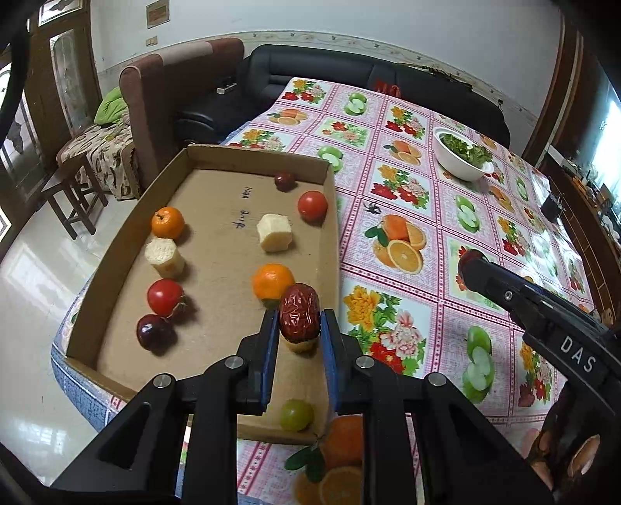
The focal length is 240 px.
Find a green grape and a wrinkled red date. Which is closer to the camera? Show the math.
Green grape: pixel (296, 414), depth ≈ 13.4 cm
Wrinkled red date: pixel (300, 312), depth ≈ 11.4 cm
Depths: 11.4 < 13.4
Closer to the camera: wrinkled red date
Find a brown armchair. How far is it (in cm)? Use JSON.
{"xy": [174, 89], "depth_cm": 93.8}
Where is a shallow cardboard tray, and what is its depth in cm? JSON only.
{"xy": [116, 240], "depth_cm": 18.2}
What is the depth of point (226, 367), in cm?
7.5
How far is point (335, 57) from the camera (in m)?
1.10
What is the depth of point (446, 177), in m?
0.37
